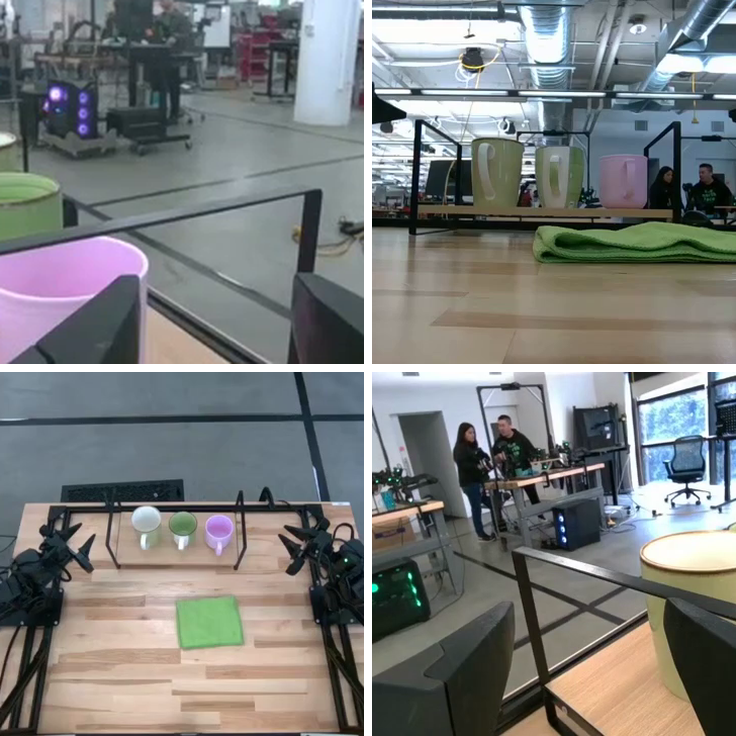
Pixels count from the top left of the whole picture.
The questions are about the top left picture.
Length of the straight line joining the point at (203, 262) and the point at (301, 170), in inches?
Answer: around 74.0 inches
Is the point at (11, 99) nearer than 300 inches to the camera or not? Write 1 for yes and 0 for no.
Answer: 1
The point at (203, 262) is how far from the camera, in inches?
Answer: around 107.7 inches
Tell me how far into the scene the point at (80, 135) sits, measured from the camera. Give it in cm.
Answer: around 460.3 centimeters
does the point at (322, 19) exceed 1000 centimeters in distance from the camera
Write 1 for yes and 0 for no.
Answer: 0
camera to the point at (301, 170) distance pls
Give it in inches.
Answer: around 171.4 inches
